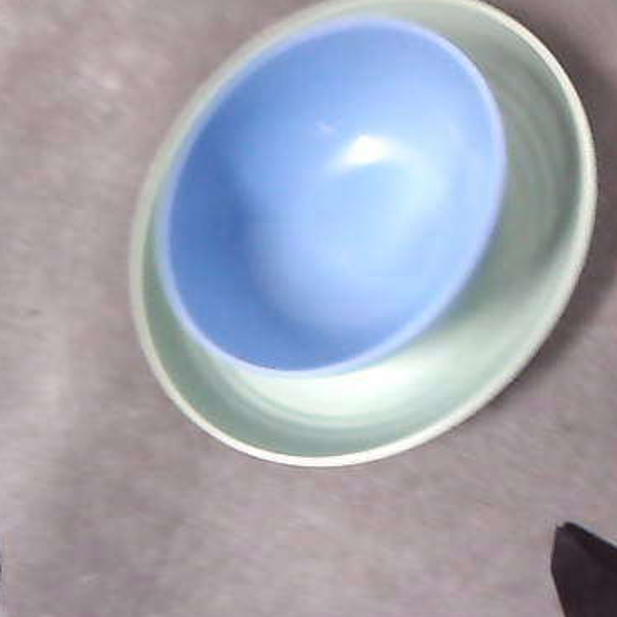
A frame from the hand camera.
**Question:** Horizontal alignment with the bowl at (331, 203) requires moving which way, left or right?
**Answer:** Right.

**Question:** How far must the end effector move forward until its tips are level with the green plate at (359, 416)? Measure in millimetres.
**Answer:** 174 millimetres.

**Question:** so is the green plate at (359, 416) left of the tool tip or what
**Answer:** No.

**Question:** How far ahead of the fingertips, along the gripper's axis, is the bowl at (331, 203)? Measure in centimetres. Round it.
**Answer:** 23 centimetres.

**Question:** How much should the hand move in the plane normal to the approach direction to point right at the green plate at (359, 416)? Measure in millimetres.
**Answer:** 34 millimetres to the right, 57 millimetres down.

